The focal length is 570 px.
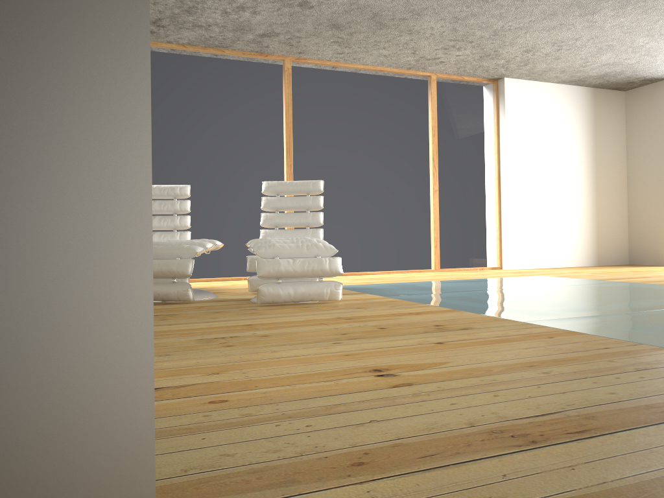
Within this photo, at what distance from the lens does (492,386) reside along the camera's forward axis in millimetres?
1593

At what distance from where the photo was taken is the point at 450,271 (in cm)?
711

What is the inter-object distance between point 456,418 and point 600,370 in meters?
0.70

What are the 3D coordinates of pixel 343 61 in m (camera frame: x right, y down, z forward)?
(0.13, -1.94, 6.55)

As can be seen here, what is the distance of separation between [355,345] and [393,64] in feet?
16.7

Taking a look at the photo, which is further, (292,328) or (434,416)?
(292,328)

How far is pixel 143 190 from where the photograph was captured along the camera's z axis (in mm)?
517

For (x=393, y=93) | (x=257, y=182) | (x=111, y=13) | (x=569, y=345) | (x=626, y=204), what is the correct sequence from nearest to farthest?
(x=111, y=13) < (x=569, y=345) < (x=257, y=182) < (x=393, y=93) < (x=626, y=204)

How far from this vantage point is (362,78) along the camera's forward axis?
6724 millimetres

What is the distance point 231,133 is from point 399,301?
3.16 meters

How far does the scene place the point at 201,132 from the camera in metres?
6.00

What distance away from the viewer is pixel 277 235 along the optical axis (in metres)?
5.08

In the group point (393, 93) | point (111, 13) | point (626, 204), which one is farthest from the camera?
point (626, 204)

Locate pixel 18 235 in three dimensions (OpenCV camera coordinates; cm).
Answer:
(-26, 0, 48)

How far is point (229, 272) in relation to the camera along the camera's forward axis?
6.08 metres

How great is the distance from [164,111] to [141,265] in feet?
18.7

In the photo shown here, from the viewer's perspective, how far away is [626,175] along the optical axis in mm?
8110

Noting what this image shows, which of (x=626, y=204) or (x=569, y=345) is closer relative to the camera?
(x=569, y=345)

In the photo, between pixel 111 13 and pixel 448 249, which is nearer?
pixel 111 13

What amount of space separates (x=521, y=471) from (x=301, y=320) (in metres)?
2.04

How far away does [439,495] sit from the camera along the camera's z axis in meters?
0.93

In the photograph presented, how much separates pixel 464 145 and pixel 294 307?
4415 mm

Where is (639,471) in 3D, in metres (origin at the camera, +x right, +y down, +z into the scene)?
(0.54, 0.42, 1.01)
